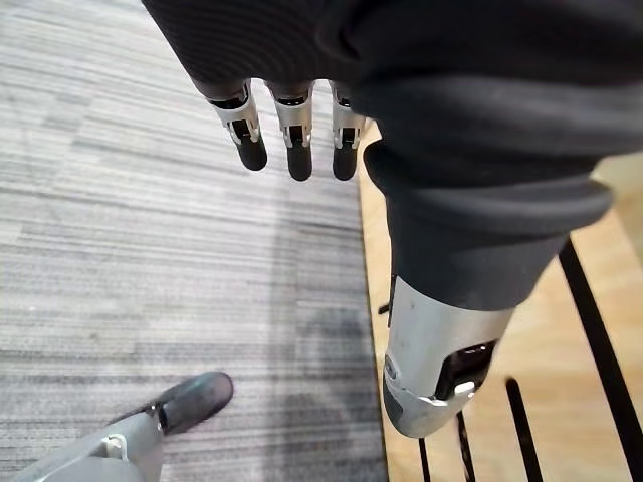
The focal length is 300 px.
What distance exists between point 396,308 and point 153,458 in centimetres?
34.8

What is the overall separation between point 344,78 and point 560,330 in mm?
218

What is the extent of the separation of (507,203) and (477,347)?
2.83 inches

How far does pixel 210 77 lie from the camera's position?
8.0 centimetres

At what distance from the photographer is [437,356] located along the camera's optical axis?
0.435 ft

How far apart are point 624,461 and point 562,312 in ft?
0.272

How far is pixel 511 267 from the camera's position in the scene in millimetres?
95

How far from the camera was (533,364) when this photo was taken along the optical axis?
0.699 ft

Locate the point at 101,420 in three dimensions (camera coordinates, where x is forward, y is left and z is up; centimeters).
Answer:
(39.9, 30.2, -22.4)

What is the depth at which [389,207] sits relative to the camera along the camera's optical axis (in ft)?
0.352

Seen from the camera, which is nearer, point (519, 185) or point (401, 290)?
point (519, 185)

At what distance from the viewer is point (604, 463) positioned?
0.166 meters

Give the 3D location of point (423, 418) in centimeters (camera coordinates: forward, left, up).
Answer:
(16.7, -5.1, -9.2)

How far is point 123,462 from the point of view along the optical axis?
0.800 ft

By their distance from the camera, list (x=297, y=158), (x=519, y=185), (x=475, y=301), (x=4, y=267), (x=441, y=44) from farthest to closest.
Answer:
(x=4, y=267), (x=297, y=158), (x=475, y=301), (x=519, y=185), (x=441, y=44)

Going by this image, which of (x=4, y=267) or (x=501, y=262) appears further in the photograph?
(x=4, y=267)

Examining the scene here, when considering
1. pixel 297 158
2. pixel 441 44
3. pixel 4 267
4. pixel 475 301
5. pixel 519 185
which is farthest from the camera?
pixel 4 267

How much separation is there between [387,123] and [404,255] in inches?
2.12

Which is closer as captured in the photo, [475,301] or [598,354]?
[475,301]

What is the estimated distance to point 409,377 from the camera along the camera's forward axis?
0.151m

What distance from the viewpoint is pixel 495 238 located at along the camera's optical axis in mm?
87

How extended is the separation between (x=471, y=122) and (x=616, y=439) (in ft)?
0.675

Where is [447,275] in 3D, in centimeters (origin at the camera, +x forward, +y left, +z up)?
(10.3, -4.0, -0.8)
